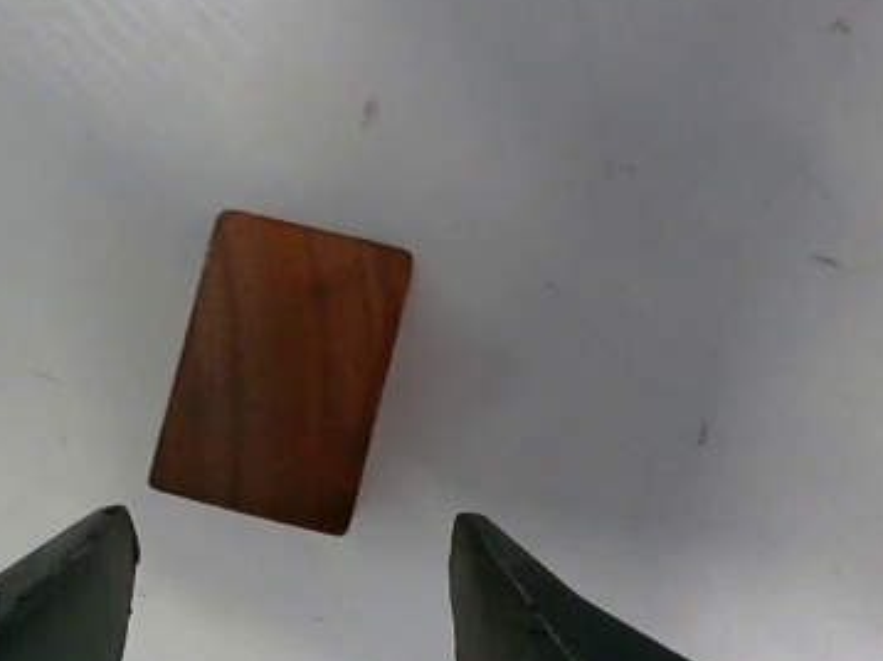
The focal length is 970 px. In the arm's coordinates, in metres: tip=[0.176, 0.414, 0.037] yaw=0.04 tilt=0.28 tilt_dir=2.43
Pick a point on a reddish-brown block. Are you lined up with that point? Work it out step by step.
Reddish-brown block: pixel (272, 405)
Spot straight below the gripper: (319, 438)
Gap right in the picture ≈ -0.002 m
Gap up in the picture ≈ 0.021 m
Picture right, in the arm's axes = (cos(yaw), sin(yaw)) = (cos(0.04), sin(0.04)) = (0.999, 0.040)
Picture up, in the arm's axes = (-sin(yaw), cos(yaw)) = (-0.040, 0.999)
Move = gap right × picture right + gap up × picture up = -0.002 × (0.999, 0.040) + 0.021 × (-0.040, 0.999) = (-0.003, 0.021) m
New position = tip + move = (0.176, 0.414) + (-0.003, 0.021) = (0.173, 0.435) m
Length of the move = √((-0.003)² + 0.021²) = 0.021 m
Lined up (within 0.02 m)? 0.021 ≥ 0.02, so no
